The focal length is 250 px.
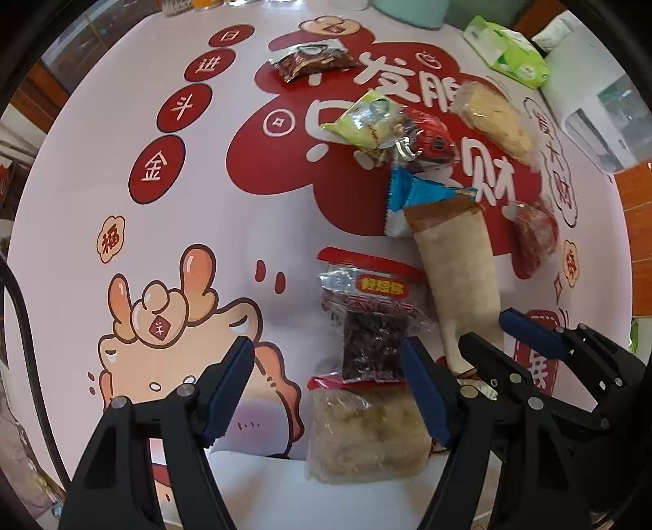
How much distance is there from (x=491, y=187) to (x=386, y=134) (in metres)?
0.115

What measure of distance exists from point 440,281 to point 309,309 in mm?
86

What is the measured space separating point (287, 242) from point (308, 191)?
0.039m

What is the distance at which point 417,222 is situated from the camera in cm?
14.5

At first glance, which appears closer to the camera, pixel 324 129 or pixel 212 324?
pixel 212 324

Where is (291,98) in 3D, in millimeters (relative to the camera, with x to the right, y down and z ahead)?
(-27, -149, 172)

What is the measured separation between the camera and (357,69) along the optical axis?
7.18 inches

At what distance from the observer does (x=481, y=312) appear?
14.7 cm

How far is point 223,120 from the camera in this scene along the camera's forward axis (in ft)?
0.540

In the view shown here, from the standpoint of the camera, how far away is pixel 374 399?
13.3cm

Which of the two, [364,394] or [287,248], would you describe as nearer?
[364,394]

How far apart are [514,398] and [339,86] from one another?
25.8 cm

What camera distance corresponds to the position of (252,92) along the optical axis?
170 mm

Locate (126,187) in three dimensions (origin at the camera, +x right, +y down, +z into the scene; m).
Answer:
(-0.166, -0.074, 0.152)

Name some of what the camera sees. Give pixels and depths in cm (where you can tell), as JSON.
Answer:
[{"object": "pale flaky pack", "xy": [366, 432], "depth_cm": 12.6}, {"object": "green tissue pack", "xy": [505, 49]}, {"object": "red pack", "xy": [534, 232], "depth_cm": 15.9}, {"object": "blue pack", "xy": [415, 195], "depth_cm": 15.1}, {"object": "yellow cake pack", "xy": [496, 118], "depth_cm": 16.4}, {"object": "round printed table", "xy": [122, 171], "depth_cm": 15.3}]

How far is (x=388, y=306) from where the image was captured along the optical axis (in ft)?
0.484

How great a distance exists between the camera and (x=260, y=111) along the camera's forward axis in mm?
168
